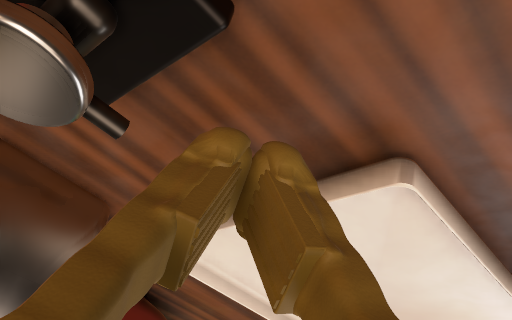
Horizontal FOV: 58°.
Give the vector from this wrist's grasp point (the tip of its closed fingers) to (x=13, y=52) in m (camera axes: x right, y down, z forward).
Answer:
(-0.091, -0.047, 0.044)

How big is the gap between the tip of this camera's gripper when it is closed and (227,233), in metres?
0.305

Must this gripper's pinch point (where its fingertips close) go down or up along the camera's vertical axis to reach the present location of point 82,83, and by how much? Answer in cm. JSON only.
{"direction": "up", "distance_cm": 3.6}

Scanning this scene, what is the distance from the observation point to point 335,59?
24.8 cm

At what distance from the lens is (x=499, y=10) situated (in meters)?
0.206

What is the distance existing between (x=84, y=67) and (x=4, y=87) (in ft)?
0.132

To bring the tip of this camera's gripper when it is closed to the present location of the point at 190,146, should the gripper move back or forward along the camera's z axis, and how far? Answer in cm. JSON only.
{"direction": "back", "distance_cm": 1.9}

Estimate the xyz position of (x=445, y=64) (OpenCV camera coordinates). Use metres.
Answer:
(0.098, -0.049, 0.236)

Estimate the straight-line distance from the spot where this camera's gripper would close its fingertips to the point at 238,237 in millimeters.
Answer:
308

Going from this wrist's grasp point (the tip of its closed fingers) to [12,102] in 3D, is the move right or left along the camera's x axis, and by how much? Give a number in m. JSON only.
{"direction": "left", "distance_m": 0.106}

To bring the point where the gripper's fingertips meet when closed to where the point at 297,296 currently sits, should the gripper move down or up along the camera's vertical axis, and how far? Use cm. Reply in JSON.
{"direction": "down", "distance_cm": 2.7}

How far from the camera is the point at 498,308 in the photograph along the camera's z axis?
17.54 inches

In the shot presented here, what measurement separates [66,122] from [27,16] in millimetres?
54

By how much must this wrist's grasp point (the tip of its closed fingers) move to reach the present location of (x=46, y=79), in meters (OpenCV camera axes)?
(-0.083, -0.038, 0.054)

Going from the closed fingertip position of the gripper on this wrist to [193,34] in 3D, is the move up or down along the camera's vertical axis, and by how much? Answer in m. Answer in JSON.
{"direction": "up", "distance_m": 0.067}

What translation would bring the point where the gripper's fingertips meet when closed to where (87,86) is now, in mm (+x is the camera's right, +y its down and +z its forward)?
(-68, -35, 59)

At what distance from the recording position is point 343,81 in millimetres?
259

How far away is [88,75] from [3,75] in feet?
0.117

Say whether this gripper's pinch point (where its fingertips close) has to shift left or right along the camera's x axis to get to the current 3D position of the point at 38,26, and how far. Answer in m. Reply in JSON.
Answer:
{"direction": "left", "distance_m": 0.079}

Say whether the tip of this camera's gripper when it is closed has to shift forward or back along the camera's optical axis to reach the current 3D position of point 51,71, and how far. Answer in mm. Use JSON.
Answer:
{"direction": "forward", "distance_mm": 49}
